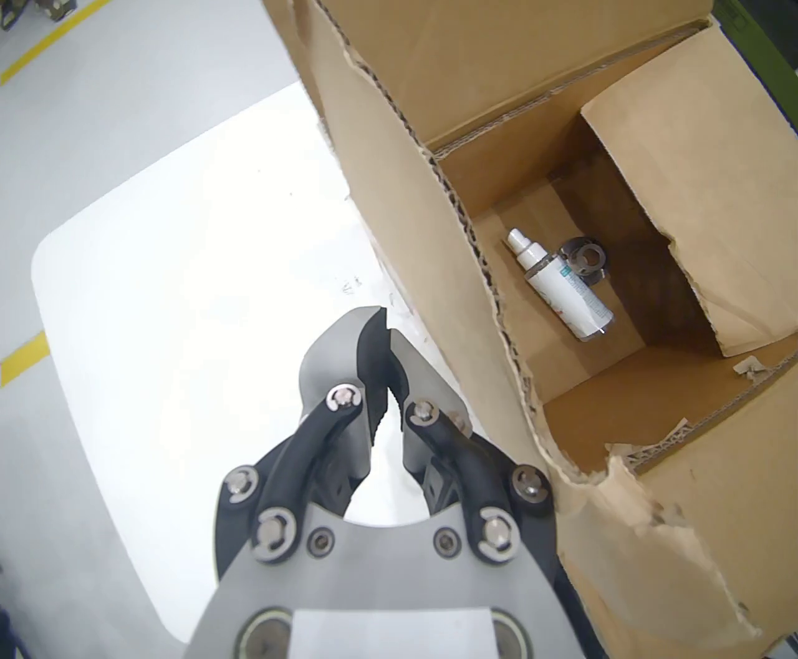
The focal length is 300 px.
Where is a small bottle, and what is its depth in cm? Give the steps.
Pixel: (550, 275)
Edge pixels: (509, 233), (602, 333)
Size in pixels = sqrt((602 - 509)**2 + (333 - 233)**2) = 137 px
Actual size ~ 13.9 cm
Distance from the camera = focal length * actual size / size in pixels = 300 * 13.9 / 137 = 30.4 cm
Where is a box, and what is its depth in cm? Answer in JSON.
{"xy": [619, 122], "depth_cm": 20.1}
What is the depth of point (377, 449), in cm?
33.9
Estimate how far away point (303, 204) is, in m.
0.36
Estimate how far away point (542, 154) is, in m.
0.27
